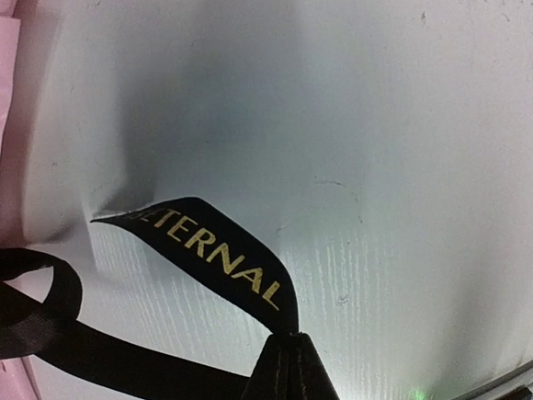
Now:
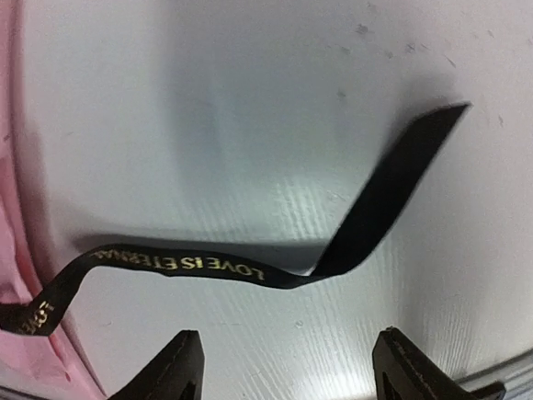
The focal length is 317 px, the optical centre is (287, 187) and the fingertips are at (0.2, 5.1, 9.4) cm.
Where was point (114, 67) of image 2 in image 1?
out of view
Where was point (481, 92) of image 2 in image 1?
[529, 50]
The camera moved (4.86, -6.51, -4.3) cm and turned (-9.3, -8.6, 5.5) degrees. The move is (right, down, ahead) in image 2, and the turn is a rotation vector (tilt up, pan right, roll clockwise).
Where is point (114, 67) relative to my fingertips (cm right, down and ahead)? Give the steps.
In image 1: out of view, so can't triangulate
Estimated depth ≈ 14.2 cm
Right of the camera ≈ -9.1 cm
Down from the camera ≈ -6.3 cm
From the fingertips = (right, down, depth) − fingertips = (-9.1, -6.3, 14.2) − (0.2, 5.1, 9.4) = (-9.3, -11.4, 4.8) cm
Would closing now pinch that exact spot? no
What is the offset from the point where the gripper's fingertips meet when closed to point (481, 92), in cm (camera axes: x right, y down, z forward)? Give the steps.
In image 1: (529, 50)
Lens distortion: too large to triangulate
Estimated depth ≈ 14.4 cm
Right of the camera ≈ 10.4 cm
Down from the camera ≈ -5.1 cm
From the fingertips = (right, down, depth) − fingertips = (10.4, -5.1, 14.4) − (0.2, 5.1, 9.4) = (10.2, -10.2, 5.0) cm
Would closing now pinch that exact spot? no
